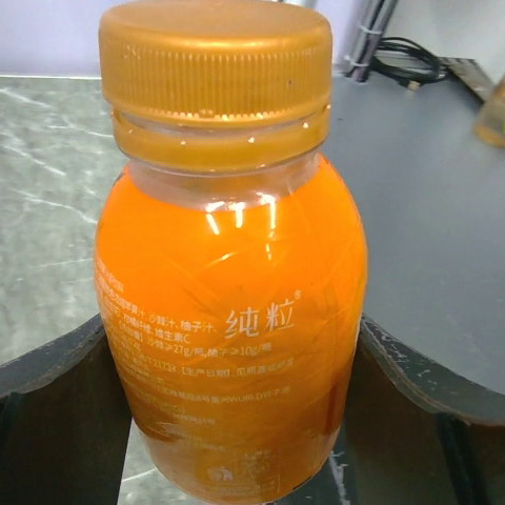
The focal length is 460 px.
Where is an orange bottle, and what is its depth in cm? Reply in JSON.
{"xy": [230, 239], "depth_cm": 7.8}
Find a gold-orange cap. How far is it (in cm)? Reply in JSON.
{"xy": [218, 63], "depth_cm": 6.3}
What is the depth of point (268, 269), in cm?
8.0
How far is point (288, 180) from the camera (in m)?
0.079
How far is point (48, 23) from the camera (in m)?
0.607
